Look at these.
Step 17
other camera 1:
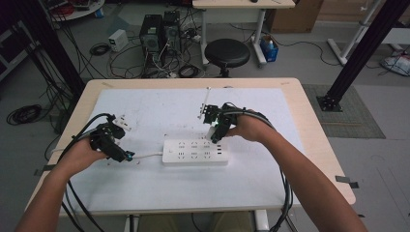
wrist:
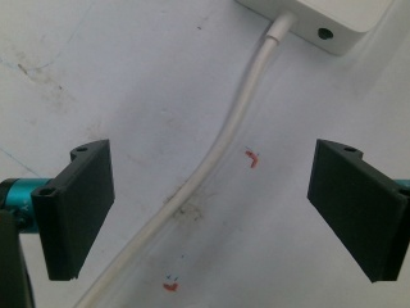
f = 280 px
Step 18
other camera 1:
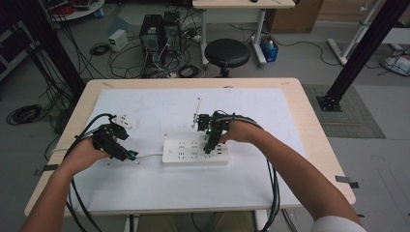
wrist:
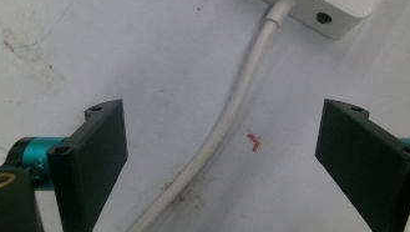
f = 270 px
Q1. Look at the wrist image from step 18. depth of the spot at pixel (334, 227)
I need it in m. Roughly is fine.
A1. Roughly 0.16 meters.

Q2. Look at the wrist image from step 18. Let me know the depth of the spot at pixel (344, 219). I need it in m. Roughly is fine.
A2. Roughly 0.16 meters.

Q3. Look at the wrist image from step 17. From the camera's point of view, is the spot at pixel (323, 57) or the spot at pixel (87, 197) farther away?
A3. The spot at pixel (323, 57).

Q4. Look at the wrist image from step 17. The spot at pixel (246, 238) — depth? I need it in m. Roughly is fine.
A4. Roughly 0.18 meters.

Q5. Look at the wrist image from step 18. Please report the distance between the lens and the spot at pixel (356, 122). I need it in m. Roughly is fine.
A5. Roughly 0.09 meters.

